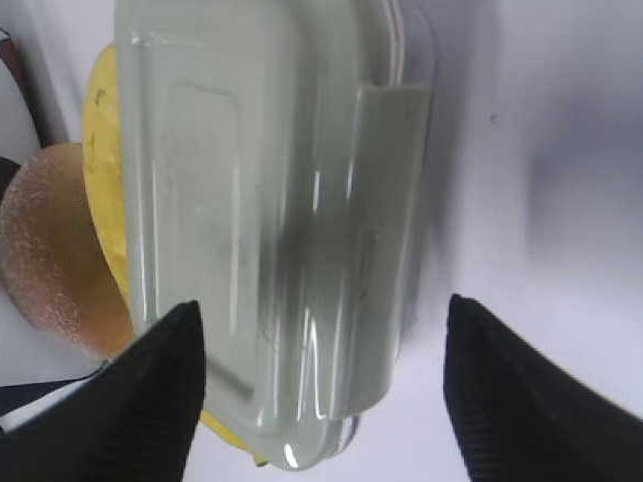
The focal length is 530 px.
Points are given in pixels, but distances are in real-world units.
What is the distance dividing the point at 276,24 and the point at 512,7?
2.64 inches

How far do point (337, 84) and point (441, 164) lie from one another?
2.52 inches

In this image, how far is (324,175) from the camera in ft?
0.391

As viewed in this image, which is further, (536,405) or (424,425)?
(424,425)

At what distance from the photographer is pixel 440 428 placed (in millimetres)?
187

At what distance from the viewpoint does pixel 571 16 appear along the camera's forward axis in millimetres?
130

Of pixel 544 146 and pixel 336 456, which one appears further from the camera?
pixel 336 456

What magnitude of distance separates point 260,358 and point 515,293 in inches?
2.98

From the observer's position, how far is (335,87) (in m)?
0.111

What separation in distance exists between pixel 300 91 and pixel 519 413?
0.246ft

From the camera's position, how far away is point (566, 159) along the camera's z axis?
0.139 metres

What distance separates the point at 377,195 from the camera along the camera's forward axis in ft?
0.395

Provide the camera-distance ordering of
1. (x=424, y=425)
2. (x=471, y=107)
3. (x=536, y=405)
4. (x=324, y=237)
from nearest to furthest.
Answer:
(x=536, y=405) → (x=324, y=237) → (x=471, y=107) → (x=424, y=425)

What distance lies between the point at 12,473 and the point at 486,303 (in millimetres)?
133

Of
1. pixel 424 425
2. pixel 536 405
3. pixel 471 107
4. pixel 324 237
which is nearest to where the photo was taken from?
pixel 536 405

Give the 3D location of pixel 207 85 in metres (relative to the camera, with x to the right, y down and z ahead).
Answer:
(-0.029, -0.039, 0.135)

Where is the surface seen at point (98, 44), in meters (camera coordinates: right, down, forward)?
(-0.118, -0.105, 0.285)

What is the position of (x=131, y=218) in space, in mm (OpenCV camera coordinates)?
(-62, -7, 176)

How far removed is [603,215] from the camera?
0.136 metres

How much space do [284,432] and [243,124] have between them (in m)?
0.084

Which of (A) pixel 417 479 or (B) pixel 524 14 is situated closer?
(B) pixel 524 14

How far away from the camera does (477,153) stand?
15.5 cm

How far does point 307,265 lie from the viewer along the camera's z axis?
129 mm
